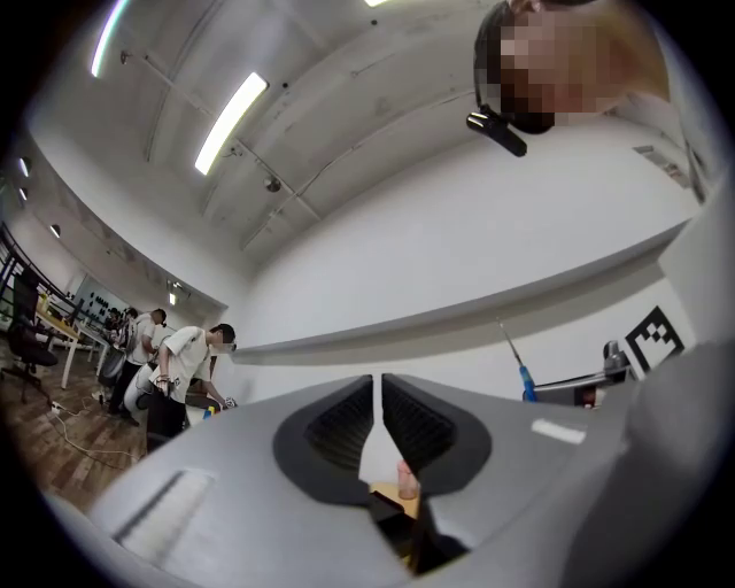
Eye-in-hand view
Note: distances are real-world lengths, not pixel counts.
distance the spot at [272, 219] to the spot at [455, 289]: 234 centimetres.
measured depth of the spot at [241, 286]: 243 centimetres.
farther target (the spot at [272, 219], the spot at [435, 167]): The spot at [272, 219].
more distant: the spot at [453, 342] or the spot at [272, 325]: The spot at [272, 325].
